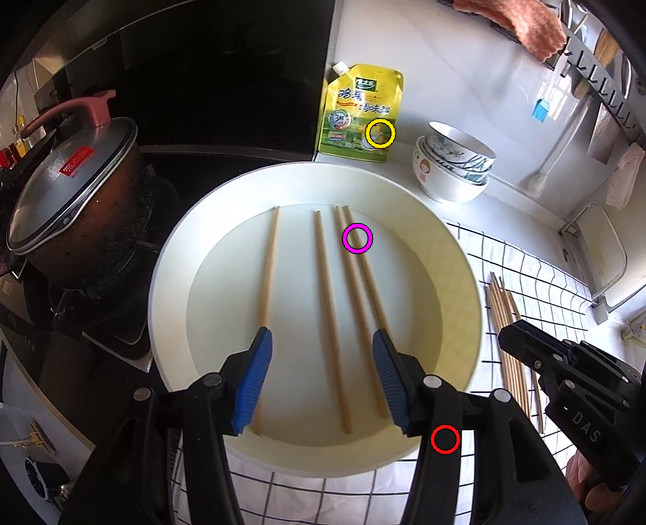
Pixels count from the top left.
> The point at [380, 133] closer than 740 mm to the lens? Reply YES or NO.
YES.
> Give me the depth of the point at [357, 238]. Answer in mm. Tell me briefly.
274 mm.
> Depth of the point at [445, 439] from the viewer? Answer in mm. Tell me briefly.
The point at [445, 439] sits about 49 mm away.
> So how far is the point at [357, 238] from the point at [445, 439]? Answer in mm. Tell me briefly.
Roughly 240 mm in a straight line.
